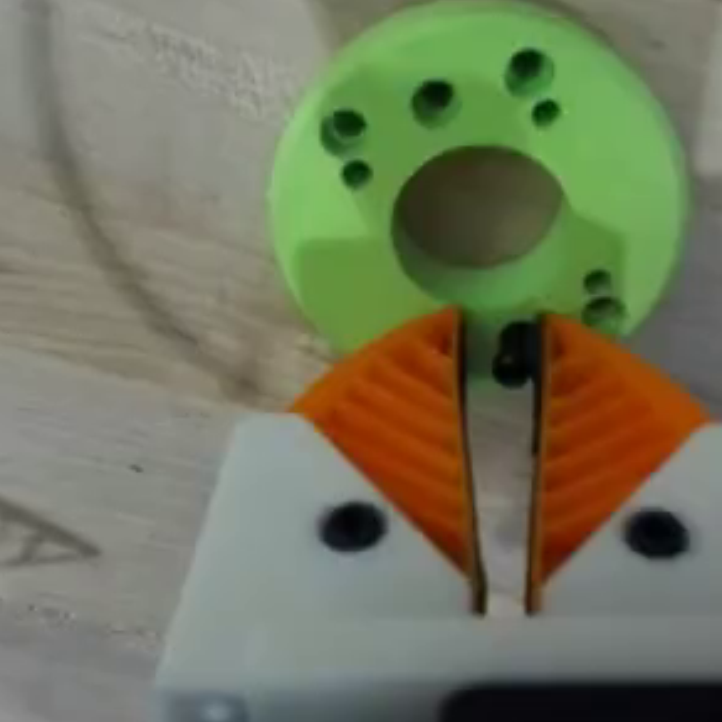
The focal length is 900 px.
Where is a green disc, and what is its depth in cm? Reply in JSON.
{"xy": [475, 72], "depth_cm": 17.3}
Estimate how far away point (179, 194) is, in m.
0.20
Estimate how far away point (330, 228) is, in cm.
18.8
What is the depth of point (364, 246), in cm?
19.0
